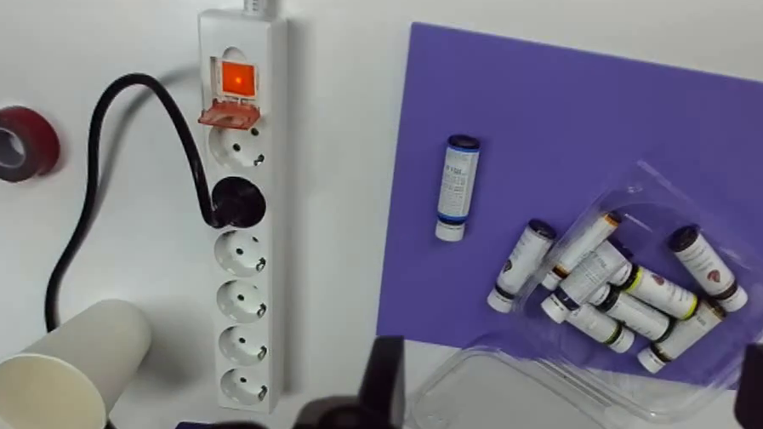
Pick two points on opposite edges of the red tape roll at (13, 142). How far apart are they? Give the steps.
Actual size ≈ 5.3 cm
Edge pixels: (5, 107), (24, 180)
Size in pixels = √((24 − 5)² + (180 − 107)²) = 75 px
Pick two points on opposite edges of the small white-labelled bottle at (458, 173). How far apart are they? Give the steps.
Actual size ≈ 8.2 cm
Edge pixels: (448, 242), (465, 135)
Size in pixels = √((465 − 448)² + (242 − 135)²) = 108 px
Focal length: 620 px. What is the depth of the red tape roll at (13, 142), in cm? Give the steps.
Distance from the camera = focal length × actual size ÷ size in pixels = 620 × 5.3 ÷ 75 = 43.8 cm
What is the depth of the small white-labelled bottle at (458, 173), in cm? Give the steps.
Distance from the camera = focal length × actual size ÷ size in pixels = 620 × 8.2 ÷ 108 = 47.1 cm
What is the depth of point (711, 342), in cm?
53.6
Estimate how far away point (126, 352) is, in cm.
50.9
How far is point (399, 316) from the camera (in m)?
0.539
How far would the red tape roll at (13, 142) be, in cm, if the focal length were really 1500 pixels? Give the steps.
Distance from the camera = focal length × actual size ÷ size in pixels = 1500 × 5.3 ÷ 75 = 106.0 cm
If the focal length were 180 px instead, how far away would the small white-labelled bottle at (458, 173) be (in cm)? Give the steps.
Distance from the camera = focal length × actual size ÷ size in pixels = 180 × 8.2 ÷ 108 = 13.7 cm
